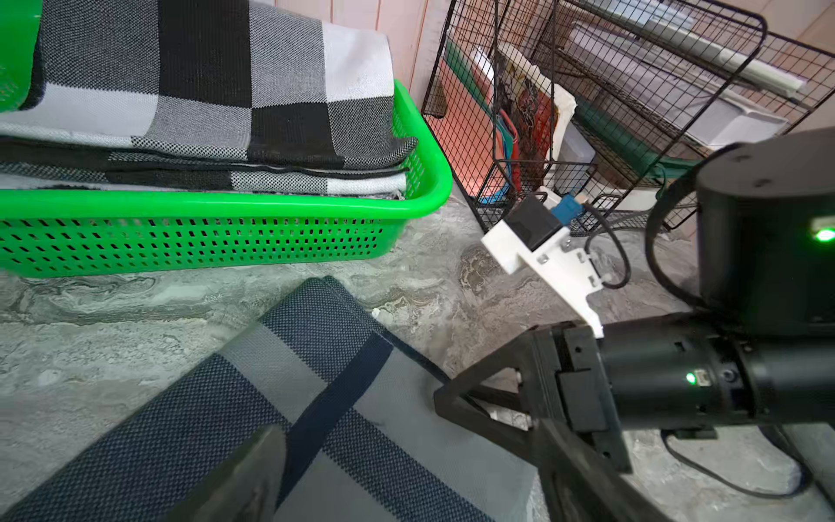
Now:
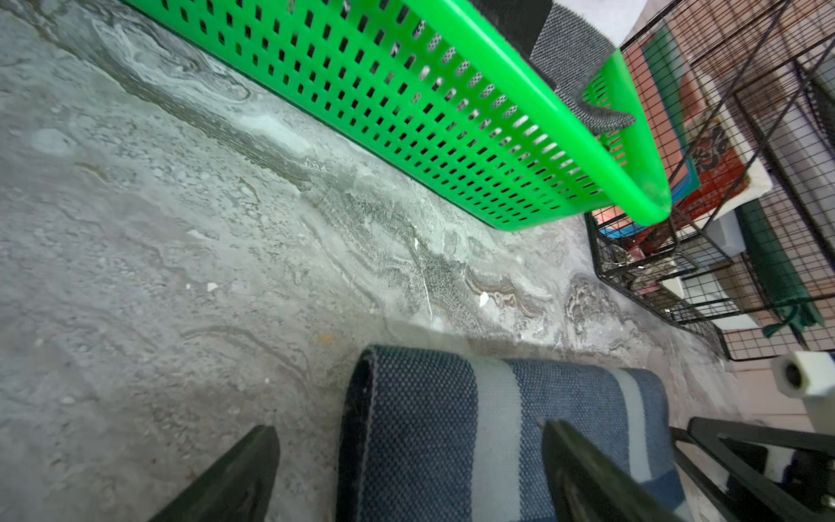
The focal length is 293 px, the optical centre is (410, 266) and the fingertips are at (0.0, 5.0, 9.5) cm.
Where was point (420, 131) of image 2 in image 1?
[269, 242]
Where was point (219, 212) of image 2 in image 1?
[155, 362]
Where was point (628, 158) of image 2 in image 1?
[424, 166]
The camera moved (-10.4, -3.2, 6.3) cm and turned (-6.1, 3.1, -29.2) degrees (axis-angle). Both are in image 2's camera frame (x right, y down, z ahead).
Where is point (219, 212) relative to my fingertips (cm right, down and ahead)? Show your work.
In image 1: (155, 362)
Lens distortion: small
Without the rotation = (155, 362) rotated by (6.1, -3.1, 29.2) degrees = (120, 189)
Parallax in x = 120 - 219 = -99 px
Pixels from centre = 120 - 410 = -290 px
Depth = (focal length · move right - pixels from centre · move ahead) / parallax = (293 · (-10.4) - (-290) · 6.3) / (-99) = (-3047.2 - (-1827)) / (-99) = -1220.2 / (-99) = 12.3 cm
Right of the camera ≈ -8.0 cm
Down from the camera ≈ -2.1 cm
Offset = (right, down, depth) - fingertips = (-8.0, -2.1, 12.3) - (0.0, 5.0, 9.5) = (-8.0, -7.1, 2.8) cm
Would closing now pinch that exact spot? no
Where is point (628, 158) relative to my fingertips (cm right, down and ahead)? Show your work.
In image 1: (424, 166)
Lens distortion: small
Without the rotation = (424, 166) rotated by (6.1, -3.1, 29.2) degrees = (466, 148)
Parallax in x = 466 - 628 = -162 px
Pixels from centre = 466 - 410 = 56 px
Depth = (focal length · move right - pixels from centre · move ahead) / parallax = (293 · (-10.4) - 56 · 6.3) / (-162) = (-3047.2 - 352.8) / (-162) = -3400 / (-162) = 21.0 cm
Right of the camera ≈ 15.7 cm
Down from the camera ≈ -7.3 cm
Offset = (right, down, depth) - fingertips = (15.7, -7.3, 21.0) - (0.0, 5.0, 9.5) = (15.7, -12.3, 11.5) cm
Would closing now pinch that exact spot? no
